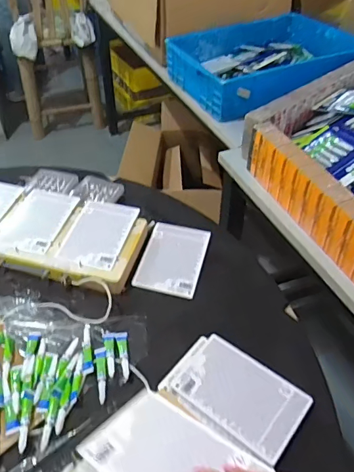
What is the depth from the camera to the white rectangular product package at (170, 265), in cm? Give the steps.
Opposite edges: (180, 226), (161, 293)
True size parallel to the image plane ≈ 13.6 cm
Size in the image = sqrt((180 - 161)^2 + (293 - 226)^2) = 70 px
Focal length ≈ 430 px
Depth = focal length * true size / size in the image = 430 * 13.6 / 70 = 83.5 cm
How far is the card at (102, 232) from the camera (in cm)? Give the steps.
Opposite edges: (114, 203), (83, 267)
True size parallel to the image plane ≈ 13.8 cm
Size in the image = sqrt((114 - 83)^2 + (267 - 203)^2) = 71 px
Depth = focal length * true size / size in the image = 430 * 13.8 / 71 = 83.6 cm
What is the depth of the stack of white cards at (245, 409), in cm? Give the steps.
Opposite edges: (180, 359), (293, 436)
True size parallel to the image plane ≈ 19.9 cm
Size in the image = sqrt((293 - 180)^2 + (436 - 359)^2) = 137 px
Depth = focal length * true size / size in the image = 430 * 19.9 / 137 = 62.5 cm
